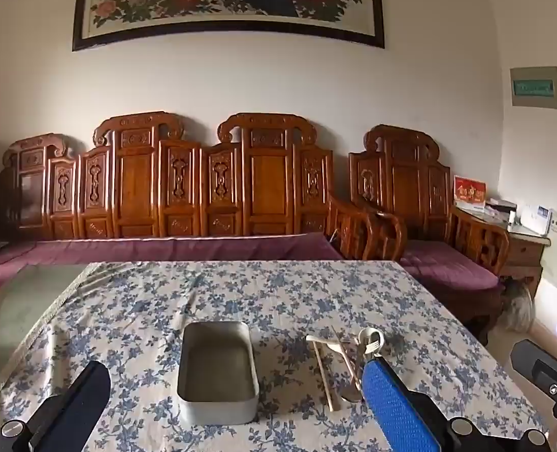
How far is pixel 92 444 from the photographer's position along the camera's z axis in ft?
0.983

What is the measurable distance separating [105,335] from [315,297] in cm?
51.8

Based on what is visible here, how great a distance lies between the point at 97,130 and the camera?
4.800 feet

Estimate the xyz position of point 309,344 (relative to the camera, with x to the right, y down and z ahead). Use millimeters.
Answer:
(67, 235, 597)

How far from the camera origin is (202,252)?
52.79 inches

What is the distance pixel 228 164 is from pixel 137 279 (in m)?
0.914

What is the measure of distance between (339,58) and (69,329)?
1.778 m

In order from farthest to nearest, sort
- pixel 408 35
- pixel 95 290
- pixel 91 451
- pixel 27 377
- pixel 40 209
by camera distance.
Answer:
pixel 408 35
pixel 40 209
pixel 95 290
pixel 27 377
pixel 91 451

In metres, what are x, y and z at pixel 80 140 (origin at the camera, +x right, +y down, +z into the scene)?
(-1.104, -0.541, 1.491)

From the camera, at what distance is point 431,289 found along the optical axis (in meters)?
1.160

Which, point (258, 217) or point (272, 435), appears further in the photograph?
point (258, 217)

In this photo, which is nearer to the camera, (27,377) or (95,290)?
(27,377)

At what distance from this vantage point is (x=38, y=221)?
1.442 metres

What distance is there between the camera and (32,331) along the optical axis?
1.695ft

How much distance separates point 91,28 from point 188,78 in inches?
28.06

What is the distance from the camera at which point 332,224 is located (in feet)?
5.242

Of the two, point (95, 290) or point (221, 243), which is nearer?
point (95, 290)

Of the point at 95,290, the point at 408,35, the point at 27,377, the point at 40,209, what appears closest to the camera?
the point at 27,377

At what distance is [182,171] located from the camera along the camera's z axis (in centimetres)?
155.6

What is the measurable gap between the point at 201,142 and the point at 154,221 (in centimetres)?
49.7

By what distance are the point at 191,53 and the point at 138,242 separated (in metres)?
1.068

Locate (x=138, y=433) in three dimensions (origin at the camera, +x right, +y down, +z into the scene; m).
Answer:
(-0.195, 0.295, 0.340)

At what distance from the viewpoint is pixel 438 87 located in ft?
5.483
